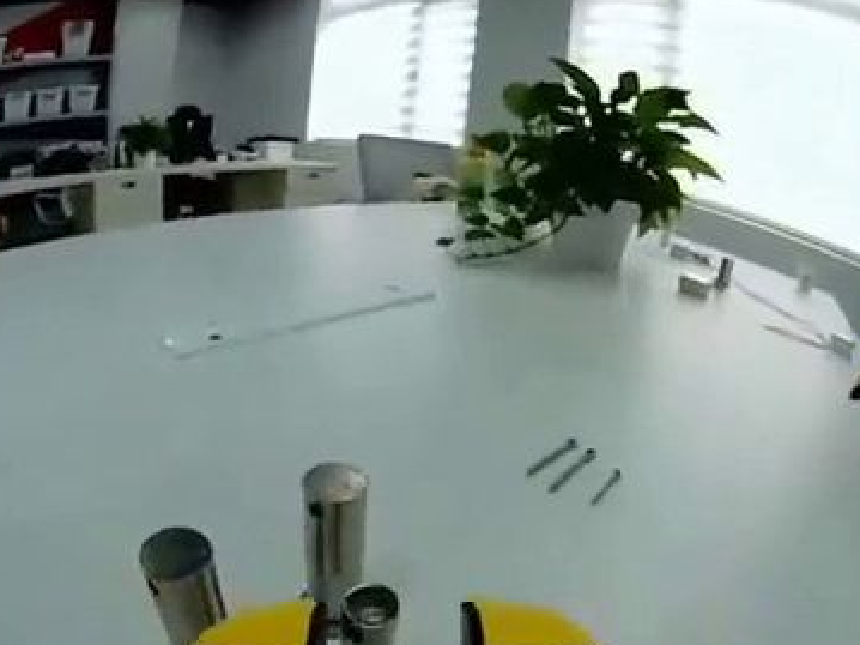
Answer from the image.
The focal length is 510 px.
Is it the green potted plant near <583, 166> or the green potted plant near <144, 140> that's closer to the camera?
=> the green potted plant near <583, 166>
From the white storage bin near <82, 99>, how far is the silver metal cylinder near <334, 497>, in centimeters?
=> around 540.1 cm
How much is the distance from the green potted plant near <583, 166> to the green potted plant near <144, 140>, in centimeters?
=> around 297.5 cm
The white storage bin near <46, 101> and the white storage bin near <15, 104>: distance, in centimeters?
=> around 32.9 cm
